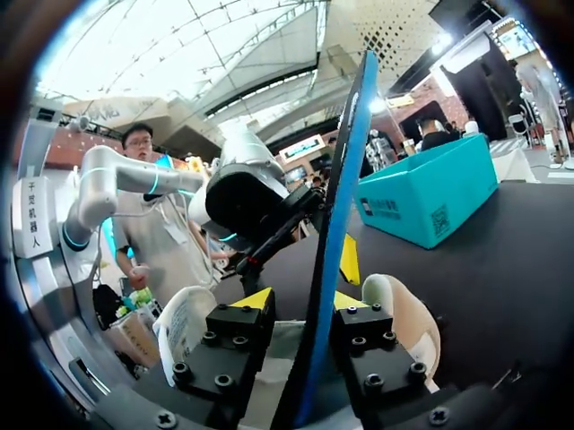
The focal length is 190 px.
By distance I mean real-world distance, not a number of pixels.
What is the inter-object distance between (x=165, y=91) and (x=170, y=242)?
4.871 metres

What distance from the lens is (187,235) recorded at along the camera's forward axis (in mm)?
838

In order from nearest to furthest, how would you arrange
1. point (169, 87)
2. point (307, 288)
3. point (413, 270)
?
point (413, 270) < point (307, 288) < point (169, 87)

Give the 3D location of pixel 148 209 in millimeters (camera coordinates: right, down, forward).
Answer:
(-723, -54, 686)

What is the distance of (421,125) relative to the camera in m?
1.495

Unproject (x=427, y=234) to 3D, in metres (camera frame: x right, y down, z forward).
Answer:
(0.217, 0.024, 0.270)

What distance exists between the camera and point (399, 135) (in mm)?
4876

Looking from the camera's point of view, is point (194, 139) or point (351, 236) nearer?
point (351, 236)

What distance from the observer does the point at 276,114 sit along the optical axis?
5970 millimetres

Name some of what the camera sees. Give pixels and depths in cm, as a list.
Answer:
- black insole (345,188): 6.8 cm

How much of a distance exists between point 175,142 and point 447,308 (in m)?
6.586

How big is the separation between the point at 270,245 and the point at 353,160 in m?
0.161

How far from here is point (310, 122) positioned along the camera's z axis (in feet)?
21.280

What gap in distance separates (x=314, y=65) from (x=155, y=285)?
6835mm

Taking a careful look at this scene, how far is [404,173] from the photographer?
0.875ft

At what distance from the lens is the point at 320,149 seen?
6.740 metres

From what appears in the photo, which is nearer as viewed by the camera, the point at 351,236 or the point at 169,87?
the point at 351,236

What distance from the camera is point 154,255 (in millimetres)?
660
